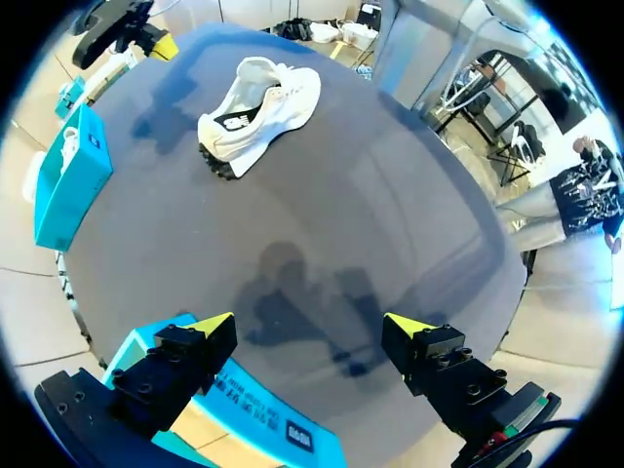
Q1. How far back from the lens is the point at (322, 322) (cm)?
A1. 30.3 centimeters.

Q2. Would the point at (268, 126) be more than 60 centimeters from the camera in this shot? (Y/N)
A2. N.

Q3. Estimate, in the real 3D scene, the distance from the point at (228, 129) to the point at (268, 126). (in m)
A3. 0.064 meters.

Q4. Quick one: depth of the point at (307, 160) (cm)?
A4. 34.7 centimeters.

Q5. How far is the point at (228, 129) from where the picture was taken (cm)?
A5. 26.0 centimeters.

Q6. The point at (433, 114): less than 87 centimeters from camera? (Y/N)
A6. N.

